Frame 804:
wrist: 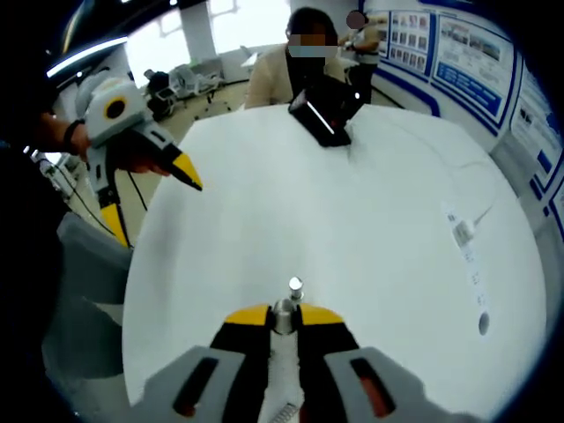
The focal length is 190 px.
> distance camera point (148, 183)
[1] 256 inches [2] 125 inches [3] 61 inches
3
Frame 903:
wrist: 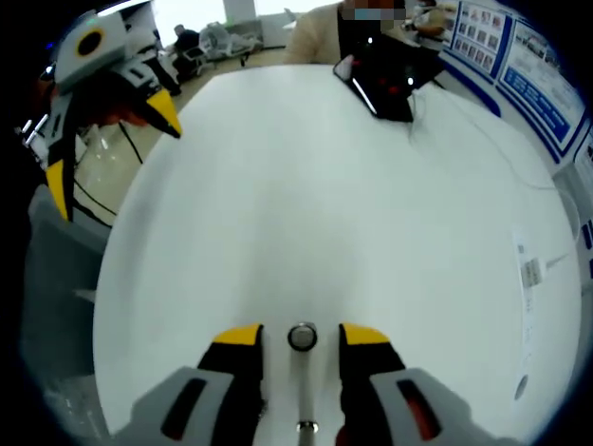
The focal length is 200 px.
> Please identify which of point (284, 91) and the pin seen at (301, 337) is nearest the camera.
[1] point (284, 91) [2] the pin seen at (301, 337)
2
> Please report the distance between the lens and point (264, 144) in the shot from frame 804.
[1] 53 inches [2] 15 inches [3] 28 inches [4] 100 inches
2
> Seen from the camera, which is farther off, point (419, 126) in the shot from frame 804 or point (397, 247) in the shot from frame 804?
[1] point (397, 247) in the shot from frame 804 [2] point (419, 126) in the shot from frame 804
2
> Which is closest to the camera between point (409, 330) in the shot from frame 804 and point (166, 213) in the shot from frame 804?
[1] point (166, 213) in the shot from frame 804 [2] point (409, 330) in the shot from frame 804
2
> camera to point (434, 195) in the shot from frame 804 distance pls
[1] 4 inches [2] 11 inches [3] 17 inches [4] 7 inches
2
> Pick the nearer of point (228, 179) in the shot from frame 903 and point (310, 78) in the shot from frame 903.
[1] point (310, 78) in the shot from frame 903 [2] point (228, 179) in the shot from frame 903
2
